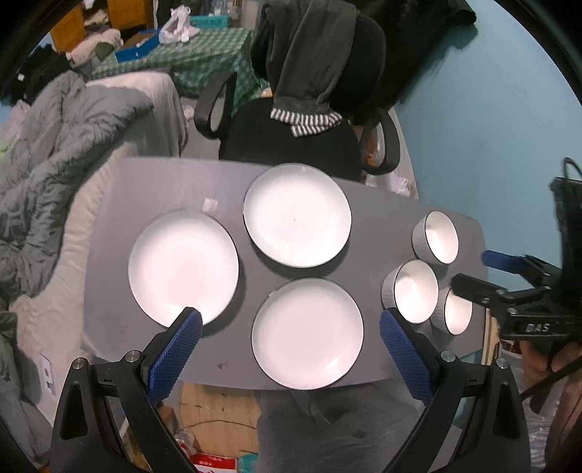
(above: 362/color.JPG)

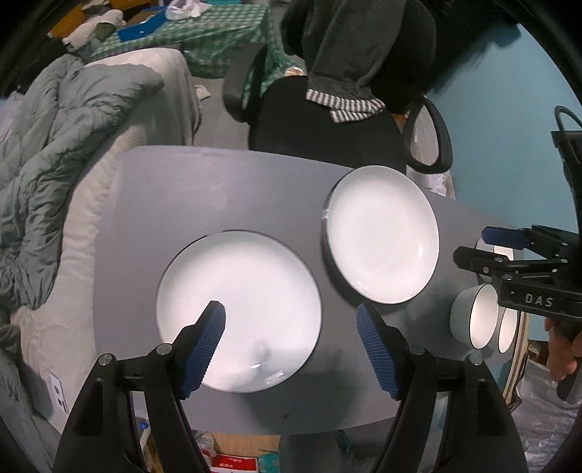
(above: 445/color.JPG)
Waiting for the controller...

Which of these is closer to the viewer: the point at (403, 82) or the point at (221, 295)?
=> The point at (221, 295)
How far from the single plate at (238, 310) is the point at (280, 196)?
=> Roughly 14.3cm
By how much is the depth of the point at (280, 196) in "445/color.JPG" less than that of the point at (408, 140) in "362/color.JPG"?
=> 58.0cm
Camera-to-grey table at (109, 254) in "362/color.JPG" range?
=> Roughly 28.5cm
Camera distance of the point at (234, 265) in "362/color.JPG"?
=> Roughly 30.5cm
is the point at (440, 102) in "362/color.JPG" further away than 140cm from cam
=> Nope
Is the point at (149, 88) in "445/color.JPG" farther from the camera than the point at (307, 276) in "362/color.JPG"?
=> Yep
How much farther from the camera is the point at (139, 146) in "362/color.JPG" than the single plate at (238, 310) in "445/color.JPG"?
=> 43.0cm
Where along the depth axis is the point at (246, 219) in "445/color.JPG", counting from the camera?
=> Roughly 25.6cm
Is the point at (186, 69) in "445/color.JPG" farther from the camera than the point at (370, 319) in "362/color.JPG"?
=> Yep
